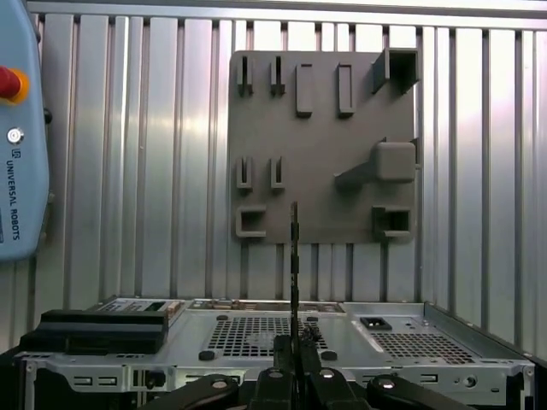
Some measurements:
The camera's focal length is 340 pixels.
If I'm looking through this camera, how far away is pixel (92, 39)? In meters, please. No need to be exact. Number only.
0.38
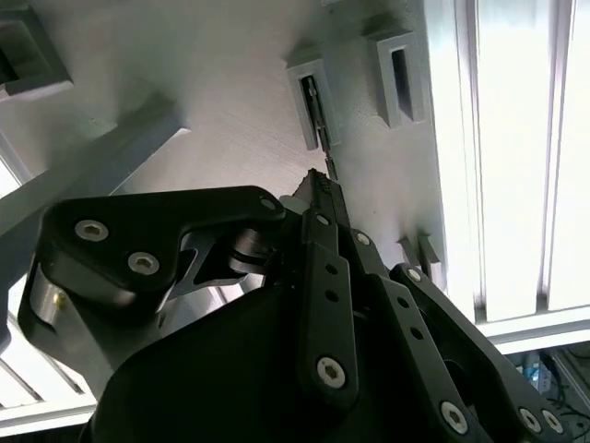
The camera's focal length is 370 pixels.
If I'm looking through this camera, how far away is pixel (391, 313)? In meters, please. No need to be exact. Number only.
0.09
